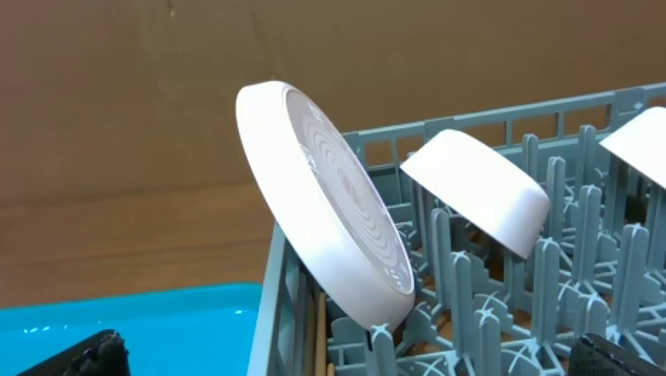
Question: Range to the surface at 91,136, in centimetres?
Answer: 64.6 centimetres

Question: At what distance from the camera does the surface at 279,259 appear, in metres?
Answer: 0.279 metres

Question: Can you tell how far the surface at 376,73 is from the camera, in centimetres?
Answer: 57.2 centimetres

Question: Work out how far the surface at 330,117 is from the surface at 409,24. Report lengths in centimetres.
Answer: 14.9 centimetres

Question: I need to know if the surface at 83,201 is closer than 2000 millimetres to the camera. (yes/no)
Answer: Yes

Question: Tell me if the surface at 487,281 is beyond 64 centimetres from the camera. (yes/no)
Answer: No

